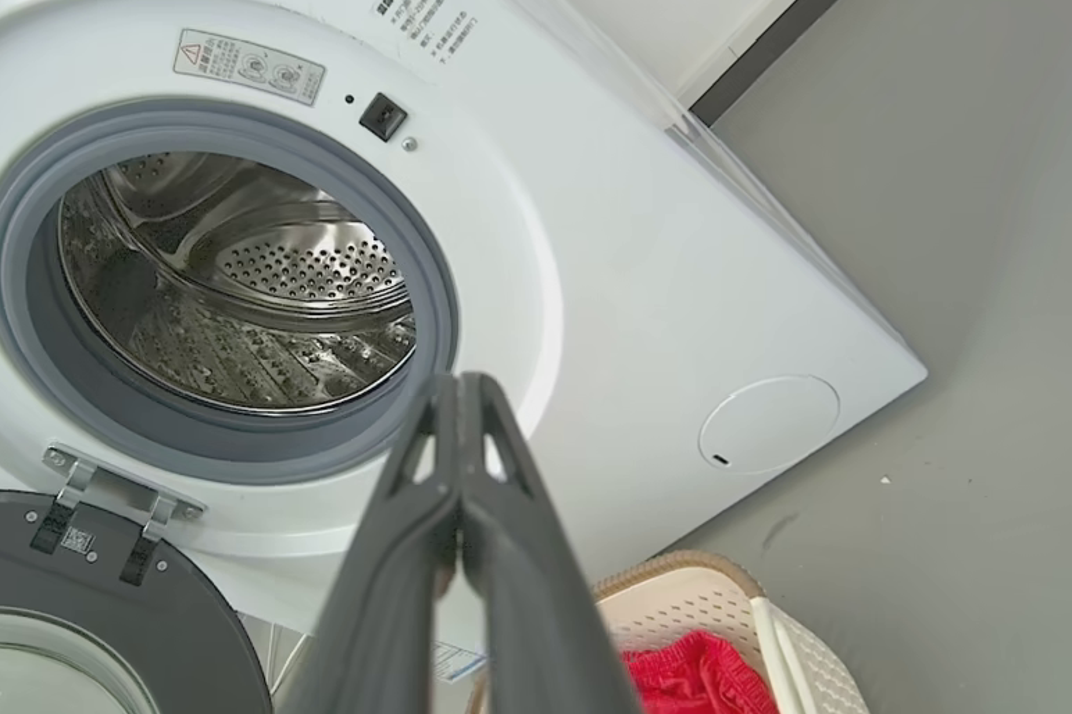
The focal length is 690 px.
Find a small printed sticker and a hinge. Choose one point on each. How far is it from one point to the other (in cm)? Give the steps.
Small printed sticker: at (239, 61), depth ≈ 39.6 cm
Hinge: at (103, 489), depth ≈ 60.7 cm
Difference across the image ≈ 34.2 cm
Depth difference = 60.7 - 39.6 = 21.1 cm
Straight-line distance = sqrt(difference across the image^2 + depth difference^2) = sqrt(34.2^2 + 21.1^2) = 40.2 cm
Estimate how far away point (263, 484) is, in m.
0.629
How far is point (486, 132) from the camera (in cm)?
40.4
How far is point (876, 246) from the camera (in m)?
0.681
